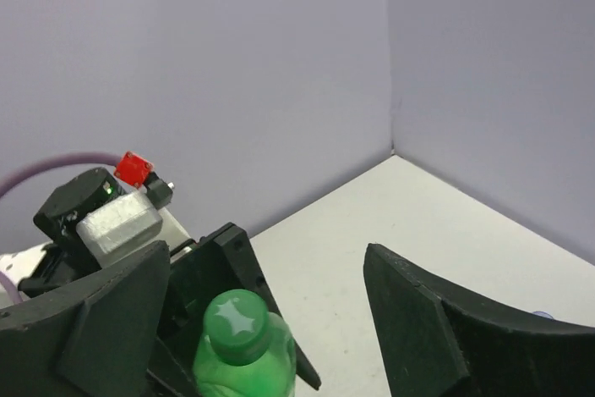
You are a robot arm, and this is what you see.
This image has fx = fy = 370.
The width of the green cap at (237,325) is 30 millimetres.
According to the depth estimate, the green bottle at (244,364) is 177 millimetres from the camera.
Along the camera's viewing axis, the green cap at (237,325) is 166 millimetres out.
